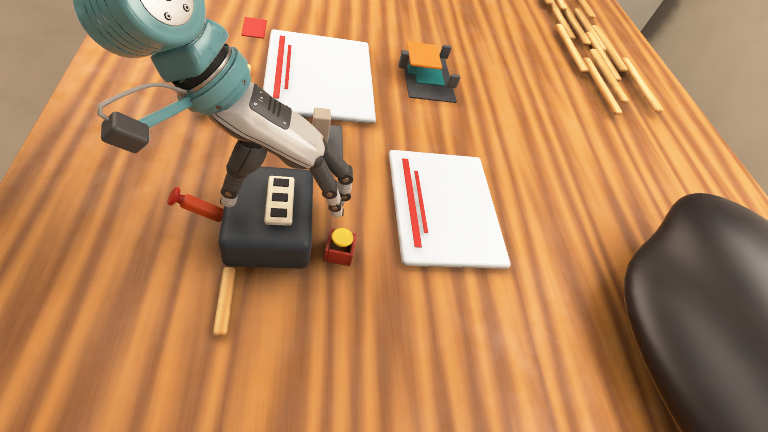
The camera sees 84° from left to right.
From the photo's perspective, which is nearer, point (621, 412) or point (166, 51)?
point (166, 51)

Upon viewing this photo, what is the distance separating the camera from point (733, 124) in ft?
5.613

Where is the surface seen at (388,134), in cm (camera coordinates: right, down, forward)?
(0.7, -13.1, 68.1)

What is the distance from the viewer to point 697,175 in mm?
785

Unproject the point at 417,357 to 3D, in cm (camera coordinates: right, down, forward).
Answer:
(3.7, 15.8, 47.4)

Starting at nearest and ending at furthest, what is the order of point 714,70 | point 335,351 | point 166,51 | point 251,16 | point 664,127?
1. point 166,51
2. point 335,351
3. point 251,16
4. point 664,127
5. point 714,70

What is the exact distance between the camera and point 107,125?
0.288 metres

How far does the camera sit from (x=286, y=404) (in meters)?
0.419

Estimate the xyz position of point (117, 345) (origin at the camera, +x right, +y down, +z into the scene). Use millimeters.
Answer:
(-264, 128, 420)

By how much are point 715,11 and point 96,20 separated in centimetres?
233.4

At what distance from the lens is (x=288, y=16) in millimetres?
823

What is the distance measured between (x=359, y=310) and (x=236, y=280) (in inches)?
5.70

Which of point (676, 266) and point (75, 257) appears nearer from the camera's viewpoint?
point (75, 257)

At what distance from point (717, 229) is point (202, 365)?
61.5cm

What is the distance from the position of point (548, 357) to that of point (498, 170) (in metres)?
0.300

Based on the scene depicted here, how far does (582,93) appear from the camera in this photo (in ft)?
2.864

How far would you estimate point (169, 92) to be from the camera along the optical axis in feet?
2.095

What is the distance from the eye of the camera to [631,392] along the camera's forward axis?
501mm

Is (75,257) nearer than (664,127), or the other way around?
(75,257)

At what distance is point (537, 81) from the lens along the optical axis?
0.865 metres

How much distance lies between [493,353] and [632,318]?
0.556 feet

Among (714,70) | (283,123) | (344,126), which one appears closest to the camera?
(283,123)

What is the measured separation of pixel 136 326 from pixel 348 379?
0.224 m
